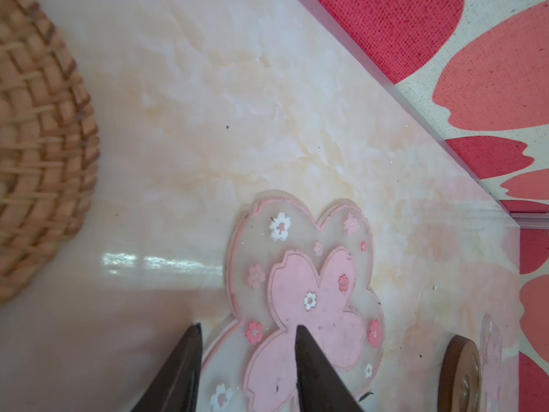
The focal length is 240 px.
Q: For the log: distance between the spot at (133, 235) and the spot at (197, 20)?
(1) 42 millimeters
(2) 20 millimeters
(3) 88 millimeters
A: 3
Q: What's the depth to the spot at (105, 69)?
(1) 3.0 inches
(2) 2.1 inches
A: 1
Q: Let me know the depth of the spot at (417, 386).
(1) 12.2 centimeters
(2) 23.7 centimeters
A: 2
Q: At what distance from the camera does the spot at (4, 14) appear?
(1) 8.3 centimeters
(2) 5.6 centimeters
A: 2
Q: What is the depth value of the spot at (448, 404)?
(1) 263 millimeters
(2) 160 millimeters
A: 1
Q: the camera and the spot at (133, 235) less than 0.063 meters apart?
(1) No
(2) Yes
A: 1
